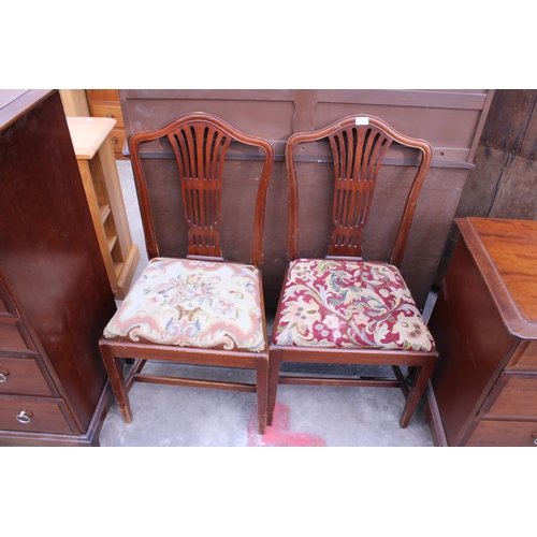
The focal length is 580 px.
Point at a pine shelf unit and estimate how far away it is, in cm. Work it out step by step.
Position in the image: (105, 199)
Endpoints: (86, 117), (125, 295)
Size in pixels = √((125 − 86)² + (295 − 117)²) = 182 px
Actual size ≈ 70.7 cm
Distance = focal length × actual size / size in pixels = 580 × 70.7 / 182 = 225.3 cm
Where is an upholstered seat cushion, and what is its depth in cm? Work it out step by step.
Position in the image: (348, 308)
Endpoints: (281, 298), (421, 317)
Size in pixels = √((421 − 281)² + (317 − 298)²) = 141 px
Actual size ≈ 42.2 cm
Distance = focal length × actual size / size in pixels = 580 × 42.2 / 141 = 173.6 cm
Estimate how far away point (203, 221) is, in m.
1.845
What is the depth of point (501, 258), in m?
1.619
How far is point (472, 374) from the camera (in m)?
1.643
